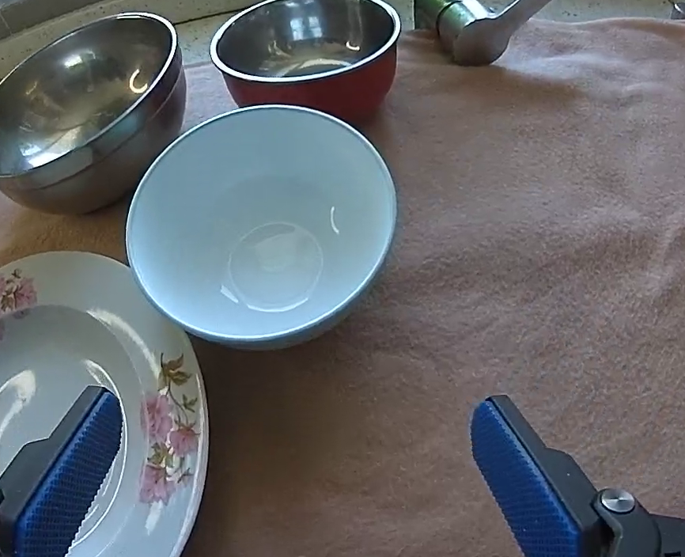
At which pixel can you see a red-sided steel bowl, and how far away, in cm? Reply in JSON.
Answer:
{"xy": [308, 53], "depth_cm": 29.2}

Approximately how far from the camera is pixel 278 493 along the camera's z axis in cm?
18.7

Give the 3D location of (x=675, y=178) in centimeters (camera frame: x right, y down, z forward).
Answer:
(20.8, -5.9, 24.6)

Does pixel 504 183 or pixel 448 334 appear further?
pixel 504 183

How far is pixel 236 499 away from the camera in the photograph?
0.613ft

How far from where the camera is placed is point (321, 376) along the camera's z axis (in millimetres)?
212

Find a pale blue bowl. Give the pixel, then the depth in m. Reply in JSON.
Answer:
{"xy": [261, 227], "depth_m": 0.219}

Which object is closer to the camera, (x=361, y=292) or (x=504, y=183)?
(x=361, y=292)

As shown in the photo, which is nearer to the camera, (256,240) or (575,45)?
(256,240)

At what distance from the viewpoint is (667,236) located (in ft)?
0.75

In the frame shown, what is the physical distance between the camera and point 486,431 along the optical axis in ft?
0.35

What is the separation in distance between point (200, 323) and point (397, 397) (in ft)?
0.29

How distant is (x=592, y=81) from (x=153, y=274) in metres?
0.30

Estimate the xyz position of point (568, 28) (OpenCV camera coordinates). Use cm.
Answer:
(18.2, -19.1, 31.7)

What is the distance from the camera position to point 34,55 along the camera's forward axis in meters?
0.26

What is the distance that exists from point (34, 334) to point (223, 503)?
132mm

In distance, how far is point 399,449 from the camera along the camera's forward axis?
0.19 m

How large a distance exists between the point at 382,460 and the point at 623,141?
0.24 metres

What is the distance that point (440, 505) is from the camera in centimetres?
18.1

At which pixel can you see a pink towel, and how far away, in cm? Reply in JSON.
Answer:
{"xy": [565, 239], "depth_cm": 23.2}
